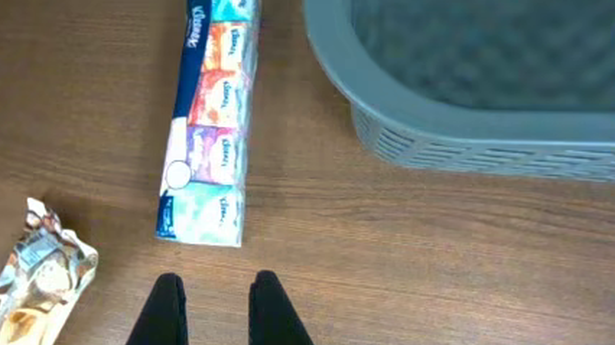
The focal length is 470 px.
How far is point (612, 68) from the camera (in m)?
0.432
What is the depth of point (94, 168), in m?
0.511
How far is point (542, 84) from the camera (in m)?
0.438
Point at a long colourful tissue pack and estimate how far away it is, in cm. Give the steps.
Pixel: (201, 204)
Edges: (175, 106), (250, 112)
Span in the image = √((250 - 175)² + (112 - 106)²) = 75 px
Physical span ≈ 7.3 cm
Distance = focal length × physical span / span in the image = 470 × 7.3 / 75 = 45.7 cm
